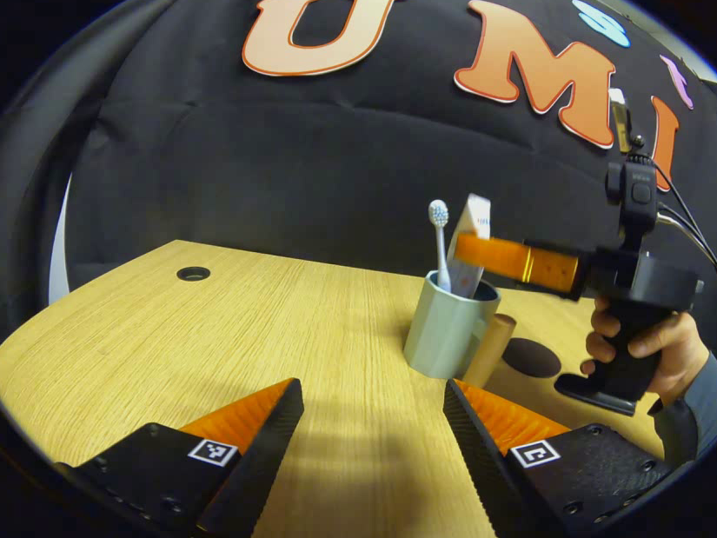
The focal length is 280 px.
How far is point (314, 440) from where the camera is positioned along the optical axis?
18.1cm

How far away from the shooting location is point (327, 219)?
507mm

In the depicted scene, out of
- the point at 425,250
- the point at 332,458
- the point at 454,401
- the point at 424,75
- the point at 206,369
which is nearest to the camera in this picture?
the point at 454,401

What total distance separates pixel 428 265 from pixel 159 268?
1.679 ft

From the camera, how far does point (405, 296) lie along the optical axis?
0.452 meters

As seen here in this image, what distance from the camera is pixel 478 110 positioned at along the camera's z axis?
14.44 inches

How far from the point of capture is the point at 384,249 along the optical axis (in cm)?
52.6

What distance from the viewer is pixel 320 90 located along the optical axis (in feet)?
1.246

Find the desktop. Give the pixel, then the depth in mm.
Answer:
[177,355], 237 mm

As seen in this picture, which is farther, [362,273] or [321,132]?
[362,273]

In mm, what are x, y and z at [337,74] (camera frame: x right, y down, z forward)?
(-39, -373, 360)

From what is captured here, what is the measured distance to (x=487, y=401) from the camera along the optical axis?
11.2 centimetres

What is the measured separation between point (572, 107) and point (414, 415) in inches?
24.49

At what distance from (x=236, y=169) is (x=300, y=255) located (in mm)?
234

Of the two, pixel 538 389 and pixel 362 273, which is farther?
pixel 362 273

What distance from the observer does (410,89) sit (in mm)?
364

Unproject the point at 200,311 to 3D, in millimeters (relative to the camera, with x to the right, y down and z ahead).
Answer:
(-208, 64, 320)

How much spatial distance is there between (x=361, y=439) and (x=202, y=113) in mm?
642
